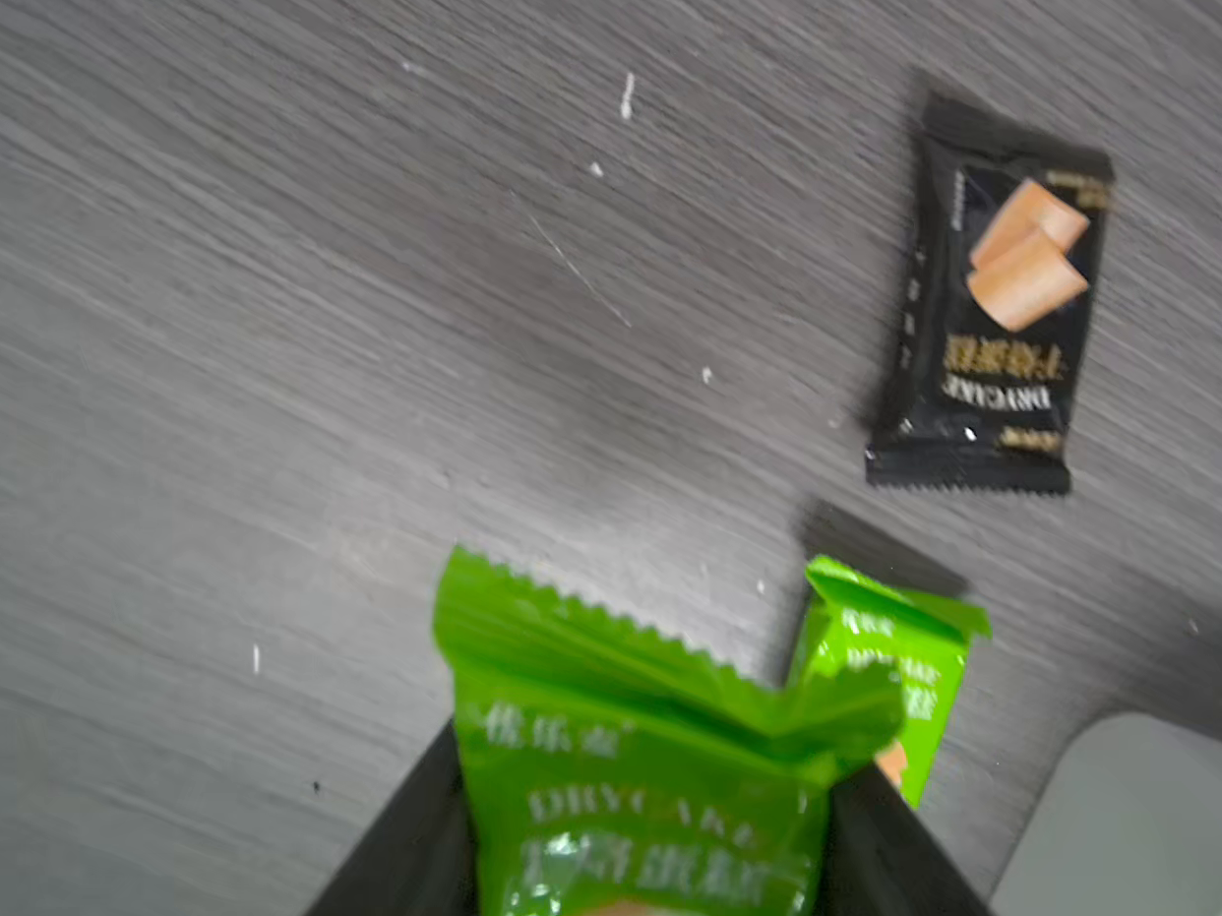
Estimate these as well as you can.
<question>If one person said the green packet at <650, 774> is left of the black cookie packet at <1011, 188> and another said the black cookie packet at <1011, 188> is left of the green packet at <650, 774>, which claim would be wrong, the first claim or the second claim?
Options: the second claim | the first claim</question>
<answer>the second claim</answer>
<question>Leaving out the nearer of the green packet at <650, 774> and the black cookie packet at <1011, 188> to the camera, is the green packet at <650, 774> the one left?
Options: yes | no</question>
<answer>no</answer>
<question>For the quickest grab of the black cookie packet at <1011, 188>, should the gripper parked at the left or right edge of the picture be used?
Options: left | right</question>
<answer>right</answer>
<question>Would the green packet at <650, 774> take up less of the picture if it were relocated to the black cookie packet at <1011, 188>'s position?
Options: yes | no</question>
<answer>yes</answer>
